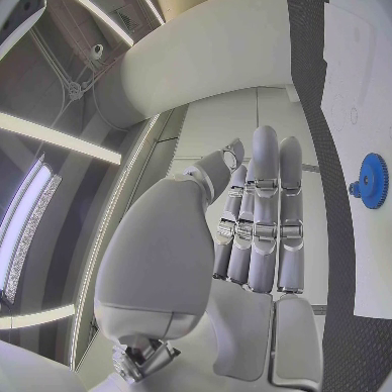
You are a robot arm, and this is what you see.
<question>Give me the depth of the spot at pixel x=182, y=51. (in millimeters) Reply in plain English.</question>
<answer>The spot at pixel x=182, y=51 has a depth from the camera of 991 millimeters.</answer>
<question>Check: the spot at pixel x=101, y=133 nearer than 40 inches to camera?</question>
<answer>no</answer>
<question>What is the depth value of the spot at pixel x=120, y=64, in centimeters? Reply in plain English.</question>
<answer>The spot at pixel x=120, y=64 is at a depth of 118.3 centimeters.</answer>
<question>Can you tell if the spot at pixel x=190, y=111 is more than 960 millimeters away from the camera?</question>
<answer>yes</answer>
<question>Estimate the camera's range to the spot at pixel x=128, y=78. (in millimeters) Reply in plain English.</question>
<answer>The estimated depth of the spot at pixel x=128, y=78 from the camera is 1262 millimeters.</answer>
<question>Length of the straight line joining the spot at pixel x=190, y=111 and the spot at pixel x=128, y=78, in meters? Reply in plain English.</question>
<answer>The Euclidean distance from the spot at pixel x=190, y=111 to the spot at pixel x=128, y=78 measures 0.858 meters.</answer>
